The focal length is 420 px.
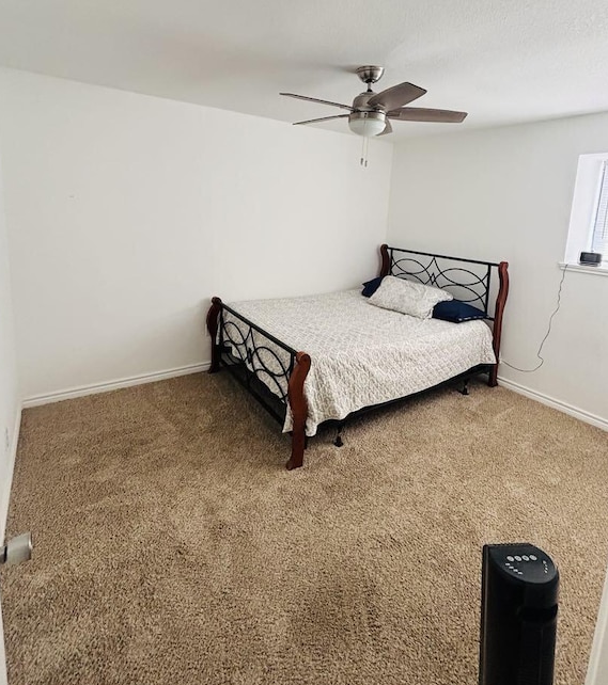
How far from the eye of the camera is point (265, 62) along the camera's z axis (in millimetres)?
2365

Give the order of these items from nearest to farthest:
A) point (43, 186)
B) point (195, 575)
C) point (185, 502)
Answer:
point (195, 575) < point (185, 502) < point (43, 186)

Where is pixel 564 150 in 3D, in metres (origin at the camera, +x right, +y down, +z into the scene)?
(2.03, -1.49, 3.21)

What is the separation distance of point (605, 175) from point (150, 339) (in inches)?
154

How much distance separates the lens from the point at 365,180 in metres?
4.58

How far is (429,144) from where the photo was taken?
167 inches

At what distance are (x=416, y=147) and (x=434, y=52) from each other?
240 centimetres

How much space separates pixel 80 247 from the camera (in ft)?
10.6

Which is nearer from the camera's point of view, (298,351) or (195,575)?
(195,575)

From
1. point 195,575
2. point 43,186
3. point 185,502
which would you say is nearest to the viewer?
point 195,575

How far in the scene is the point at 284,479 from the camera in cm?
253

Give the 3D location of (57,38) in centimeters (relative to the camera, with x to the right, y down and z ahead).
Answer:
(-130, -160, 221)

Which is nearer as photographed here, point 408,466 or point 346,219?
point 408,466

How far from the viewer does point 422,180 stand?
172 inches

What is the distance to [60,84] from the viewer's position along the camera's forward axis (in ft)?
9.53

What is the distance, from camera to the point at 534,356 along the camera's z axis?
3.63 meters

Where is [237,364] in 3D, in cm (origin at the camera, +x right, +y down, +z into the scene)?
(-60, 20, 383)

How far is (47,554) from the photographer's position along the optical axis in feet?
6.42

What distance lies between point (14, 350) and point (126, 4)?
2.37 meters

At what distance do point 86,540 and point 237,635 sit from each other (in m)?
0.91

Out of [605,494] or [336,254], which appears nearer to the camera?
[605,494]

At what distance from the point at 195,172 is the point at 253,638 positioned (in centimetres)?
330

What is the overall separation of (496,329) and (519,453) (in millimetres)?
1303
